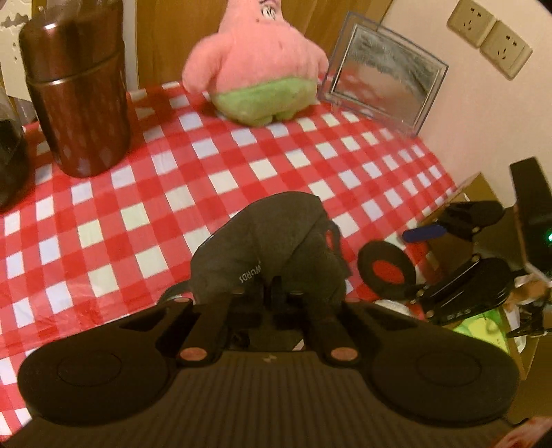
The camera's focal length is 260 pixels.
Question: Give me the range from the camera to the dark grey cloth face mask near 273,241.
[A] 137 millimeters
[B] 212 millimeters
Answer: A

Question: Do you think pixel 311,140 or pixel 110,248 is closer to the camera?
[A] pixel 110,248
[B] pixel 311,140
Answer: A

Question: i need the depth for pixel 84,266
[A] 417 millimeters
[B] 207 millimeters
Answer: B

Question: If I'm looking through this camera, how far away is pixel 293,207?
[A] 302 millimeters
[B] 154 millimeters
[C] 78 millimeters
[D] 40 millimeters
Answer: B

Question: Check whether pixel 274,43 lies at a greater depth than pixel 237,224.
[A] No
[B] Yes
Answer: B

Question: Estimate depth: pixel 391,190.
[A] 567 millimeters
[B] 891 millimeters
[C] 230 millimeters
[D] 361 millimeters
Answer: D

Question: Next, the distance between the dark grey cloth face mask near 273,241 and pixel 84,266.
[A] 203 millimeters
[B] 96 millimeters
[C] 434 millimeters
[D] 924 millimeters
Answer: A

